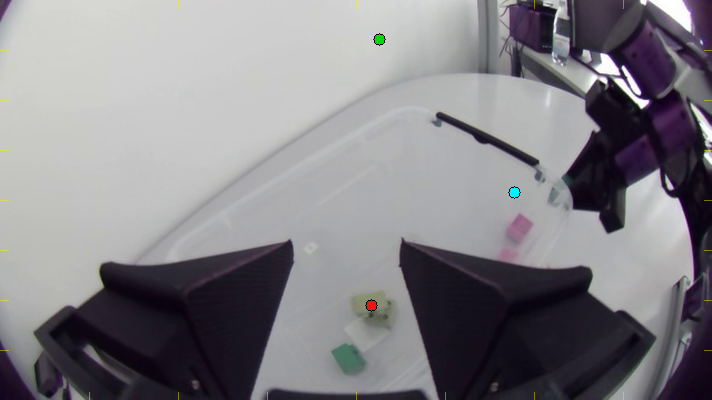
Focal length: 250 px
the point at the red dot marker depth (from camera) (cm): 26.6
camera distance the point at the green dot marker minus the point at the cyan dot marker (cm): 28.6
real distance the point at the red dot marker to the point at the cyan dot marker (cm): 28.5
